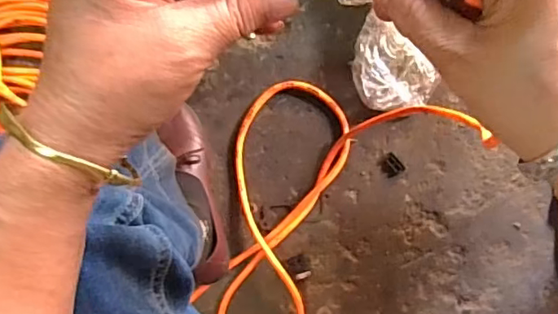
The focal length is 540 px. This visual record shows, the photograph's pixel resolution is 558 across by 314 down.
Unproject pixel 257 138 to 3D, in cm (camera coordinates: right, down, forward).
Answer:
(-2.3, -2.2, 75.4)

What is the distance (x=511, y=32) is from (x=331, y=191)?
0.544m

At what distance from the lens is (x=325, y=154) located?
0.733 m

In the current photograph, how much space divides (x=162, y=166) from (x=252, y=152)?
0.173 m

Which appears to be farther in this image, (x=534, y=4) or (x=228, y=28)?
(x=228, y=28)

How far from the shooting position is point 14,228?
0.771 feet

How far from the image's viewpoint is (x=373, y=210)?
71.8 centimetres

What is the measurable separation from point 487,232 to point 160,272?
0.486 metres

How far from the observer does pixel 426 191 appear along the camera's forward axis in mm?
705

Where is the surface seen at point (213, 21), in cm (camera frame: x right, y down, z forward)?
(-2.4, -5.4, 23.9)

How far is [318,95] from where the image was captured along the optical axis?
73.5 cm

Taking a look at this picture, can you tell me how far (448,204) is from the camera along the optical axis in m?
0.699

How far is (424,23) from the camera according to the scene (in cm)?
22.0

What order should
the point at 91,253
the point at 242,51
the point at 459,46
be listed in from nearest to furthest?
the point at 459,46
the point at 91,253
the point at 242,51

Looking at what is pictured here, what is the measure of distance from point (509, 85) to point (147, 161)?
1.451 feet

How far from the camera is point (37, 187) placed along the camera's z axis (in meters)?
0.231

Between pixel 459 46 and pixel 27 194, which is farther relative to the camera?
pixel 27 194

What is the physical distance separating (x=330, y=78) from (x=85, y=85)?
53.0 cm

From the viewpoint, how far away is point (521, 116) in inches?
7.85

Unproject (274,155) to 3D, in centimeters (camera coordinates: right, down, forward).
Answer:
(-0.1, 0.1, 75.0)

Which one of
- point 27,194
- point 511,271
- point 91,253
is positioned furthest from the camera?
point 511,271

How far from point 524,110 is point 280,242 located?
0.553m

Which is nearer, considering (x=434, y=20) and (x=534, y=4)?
(x=534, y=4)
